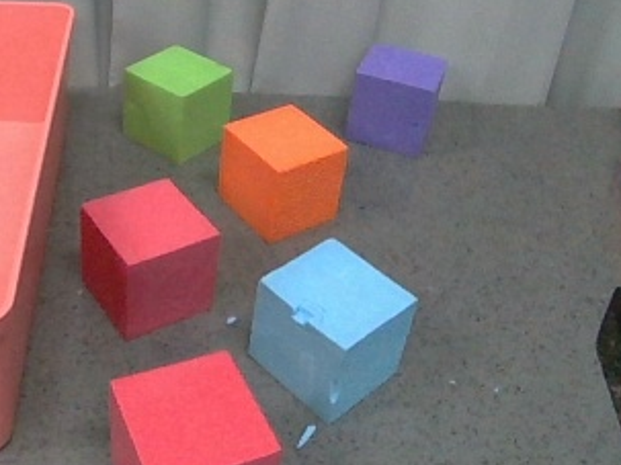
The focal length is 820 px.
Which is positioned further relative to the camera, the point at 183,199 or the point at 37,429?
the point at 183,199

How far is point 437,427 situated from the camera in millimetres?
462

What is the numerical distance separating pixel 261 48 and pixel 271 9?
38 millimetres

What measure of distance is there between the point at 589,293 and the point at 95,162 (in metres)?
0.358

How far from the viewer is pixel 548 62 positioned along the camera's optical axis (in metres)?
0.747

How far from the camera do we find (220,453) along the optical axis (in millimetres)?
351

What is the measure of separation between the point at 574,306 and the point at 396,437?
0.177m

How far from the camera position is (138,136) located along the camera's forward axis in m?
0.638

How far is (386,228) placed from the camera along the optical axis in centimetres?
59.8

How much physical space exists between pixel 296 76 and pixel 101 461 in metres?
0.412

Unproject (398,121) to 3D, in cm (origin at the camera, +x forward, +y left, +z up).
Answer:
(66.3, -6.8, 8.8)

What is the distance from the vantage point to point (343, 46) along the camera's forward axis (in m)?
0.703

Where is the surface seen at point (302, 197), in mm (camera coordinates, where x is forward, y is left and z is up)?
(556, 7, 24)

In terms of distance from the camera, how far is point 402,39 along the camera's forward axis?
722 mm

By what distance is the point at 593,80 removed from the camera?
2.564 feet

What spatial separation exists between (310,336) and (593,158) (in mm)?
394

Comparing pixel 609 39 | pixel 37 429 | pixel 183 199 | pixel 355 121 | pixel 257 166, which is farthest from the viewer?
pixel 609 39

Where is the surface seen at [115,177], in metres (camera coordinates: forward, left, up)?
(0.602, 0.146, 0.041)

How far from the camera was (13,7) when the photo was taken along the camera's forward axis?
57.1cm

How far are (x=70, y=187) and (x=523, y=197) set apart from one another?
1.125 ft

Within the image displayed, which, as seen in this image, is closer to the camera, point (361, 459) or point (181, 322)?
point (361, 459)

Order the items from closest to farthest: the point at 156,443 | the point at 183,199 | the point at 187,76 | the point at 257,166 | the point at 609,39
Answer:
the point at 156,443 → the point at 183,199 → the point at 257,166 → the point at 187,76 → the point at 609,39

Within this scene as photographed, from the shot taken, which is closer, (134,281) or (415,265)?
(134,281)
